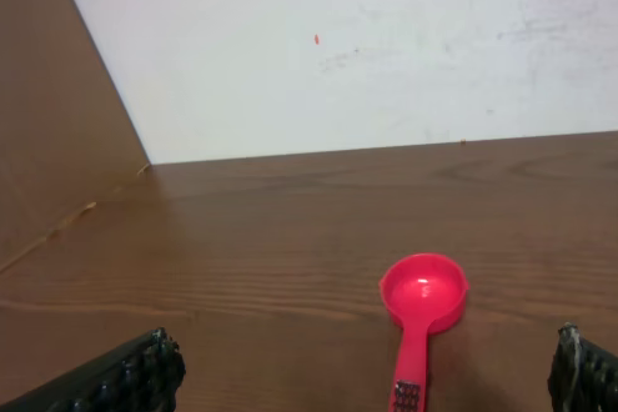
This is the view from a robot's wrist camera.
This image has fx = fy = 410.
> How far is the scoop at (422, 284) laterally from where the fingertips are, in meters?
Right 0.044 m.
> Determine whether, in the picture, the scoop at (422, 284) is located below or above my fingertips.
Above.
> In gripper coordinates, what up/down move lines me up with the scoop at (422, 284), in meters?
Down 0.126 m.
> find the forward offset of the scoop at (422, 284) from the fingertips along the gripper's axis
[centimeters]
About 20.4 cm.
